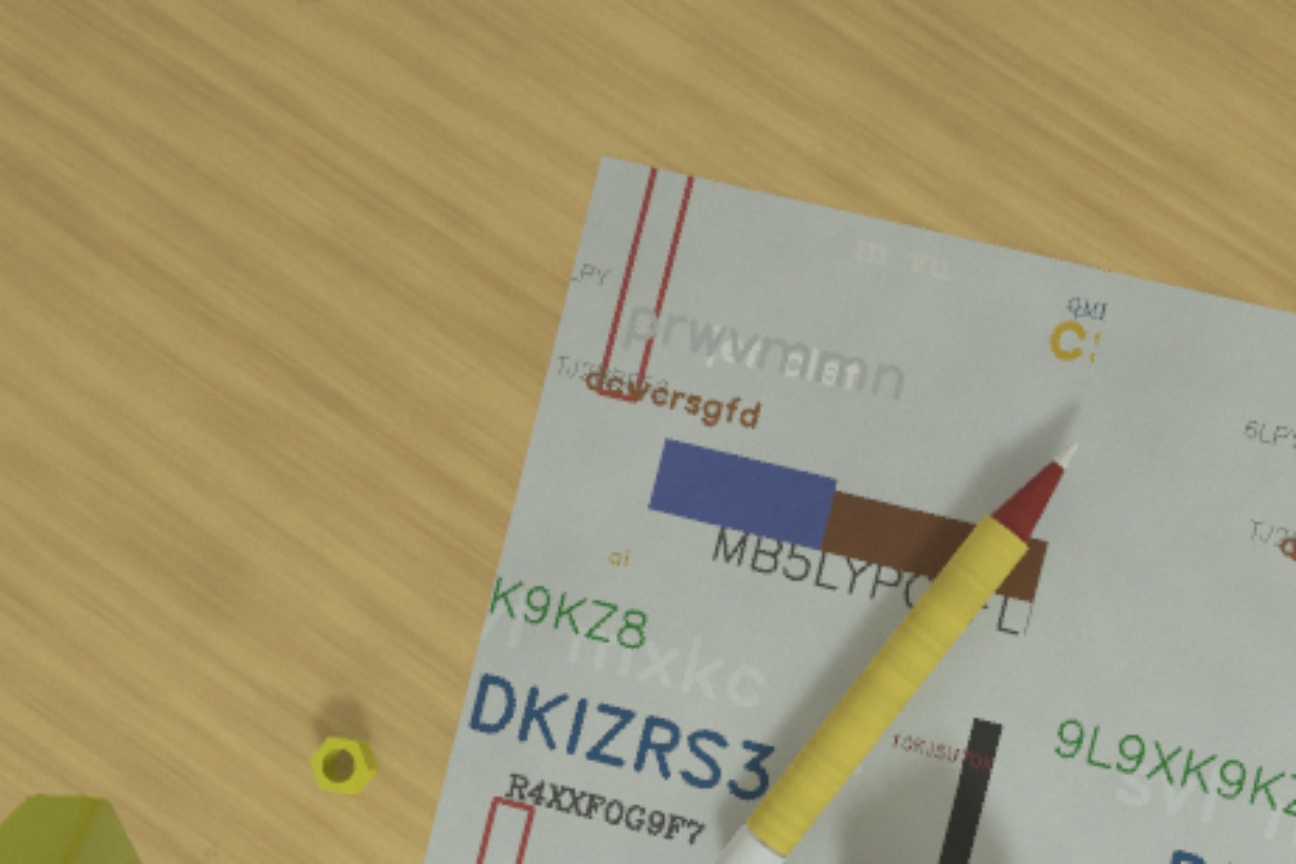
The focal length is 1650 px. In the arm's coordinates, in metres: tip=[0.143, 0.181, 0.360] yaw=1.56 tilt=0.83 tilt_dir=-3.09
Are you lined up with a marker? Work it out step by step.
Marker: at (887, 685)
Spot straight below the gripper: (925, 748)
Offset right in the picture ≈ -0.008 m
Offset up in the picture ≈ 0.015 m
Picture right, in the arm's axes = (cos(yaw), sin(yaw)) = (cos(1.56), sin(1.56)) = (0.011, 1.000)
Picture up, in the arm's axes = (-sin(yaw), cos(yaw)) = (-1.000, 0.011)
Move = offset right × picture right + offset up × picture up = -0.008 × (0.011, 1.000) + 0.015 × (-1.000, 0.011) = (-0.015, -0.008) m
New position = tip + move = (0.143, 0.181) + (-0.015, -0.008) = (0.128, 0.173) m
Distance to move = √((-0.015)² + (-0.008)²) = 0.017 m
Lined up (within 0.02 m)? 0.017 < 0.02, so yes
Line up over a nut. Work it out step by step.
Nut: at (326, 764)
Spot straight below the gripper: (925, 748)
Offset right in the picture ≈ -0.144 m
Offset up in the picture ≈ -0.006 m
Picture right, in the arm's axes = (cos(yaw), sin(yaw)) = (cos(1.56), sin(1.56)) = (0.011, 1.000)
Picture up, in the arm's axes = (-sin(yaw), cos(yaw)) = (-1.000, 0.011)
Move = offset right × picture right + offset up × picture up = -0.144 × (0.011, 1.000) + (-0.006) × (-1.000, 0.011) = (0.004, -0.144) m
New position = tip + move = (0.143, 0.181) + (0.004, -0.144) = (0.147, 0.037) m
Distance to move = √(0.004² + (-0.144)²) = 0.144 m
Lined up already (within 0.02 m)? 0.144 ≥ 0.02, so no
